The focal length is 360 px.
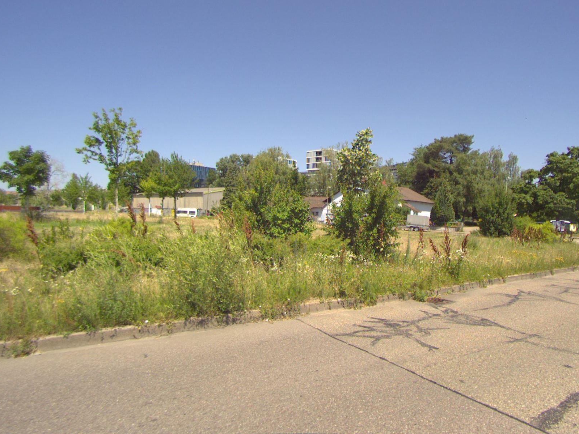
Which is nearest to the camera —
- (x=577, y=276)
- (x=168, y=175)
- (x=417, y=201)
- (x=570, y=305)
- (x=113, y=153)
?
(x=570, y=305)

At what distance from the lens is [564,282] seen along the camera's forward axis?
924cm

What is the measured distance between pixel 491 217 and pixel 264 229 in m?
20.8

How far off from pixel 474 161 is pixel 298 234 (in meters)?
72.9

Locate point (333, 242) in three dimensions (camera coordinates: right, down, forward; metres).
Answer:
(1.17, 0.66, 9.35)

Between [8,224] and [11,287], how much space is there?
359 centimetres

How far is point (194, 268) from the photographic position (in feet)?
17.3

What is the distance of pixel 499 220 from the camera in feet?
82.5

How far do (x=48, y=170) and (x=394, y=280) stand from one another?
2949cm

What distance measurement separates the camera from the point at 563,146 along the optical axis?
40.2 m

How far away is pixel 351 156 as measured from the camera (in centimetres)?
1777

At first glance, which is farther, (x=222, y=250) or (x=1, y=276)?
(x=1, y=276)

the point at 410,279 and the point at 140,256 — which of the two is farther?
the point at 410,279

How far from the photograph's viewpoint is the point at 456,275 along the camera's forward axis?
8481 millimetres

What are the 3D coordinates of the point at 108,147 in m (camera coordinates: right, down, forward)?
(-8.37, -3.11, 16.92)

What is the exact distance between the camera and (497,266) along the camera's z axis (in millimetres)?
9564

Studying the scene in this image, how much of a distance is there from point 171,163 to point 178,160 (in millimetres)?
829

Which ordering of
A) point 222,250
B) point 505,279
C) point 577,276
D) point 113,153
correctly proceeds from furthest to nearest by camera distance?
point 113,153 > point 577,276 > point 505,279 > point 222,250

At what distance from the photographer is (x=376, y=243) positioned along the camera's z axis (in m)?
10.1

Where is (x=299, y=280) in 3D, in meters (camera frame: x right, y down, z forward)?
(0.19, 1.11, 6.54)

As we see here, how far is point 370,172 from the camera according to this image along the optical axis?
19239 millimetres

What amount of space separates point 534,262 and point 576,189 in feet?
115

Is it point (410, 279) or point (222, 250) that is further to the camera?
point (410, 279)
